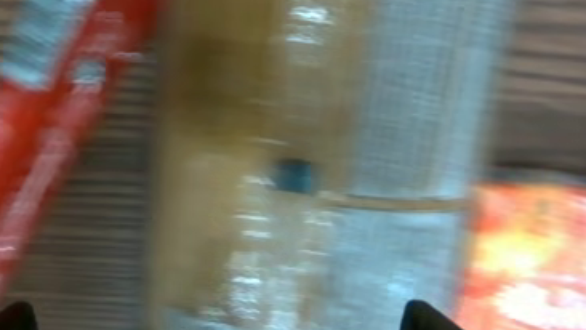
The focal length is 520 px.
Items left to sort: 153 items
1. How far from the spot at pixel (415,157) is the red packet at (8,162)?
Approximately 0.113 meters
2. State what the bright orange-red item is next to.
The orange-red item is to the right of the large tan and grey object.
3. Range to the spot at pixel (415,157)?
Approximately 0.124 meters
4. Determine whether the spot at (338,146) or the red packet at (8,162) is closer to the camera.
The spot at (338,146)
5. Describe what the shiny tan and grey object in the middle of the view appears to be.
It appears to be a long, flat pack with a glossy, plastic-like surface, though it is too blurry to identify exactly.
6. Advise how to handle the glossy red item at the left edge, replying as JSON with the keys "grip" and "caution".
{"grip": "light pinch across its narrow side", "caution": "its shiny surface may slip, and it is only partly in view, so recentre the camera first"}
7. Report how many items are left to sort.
153 items
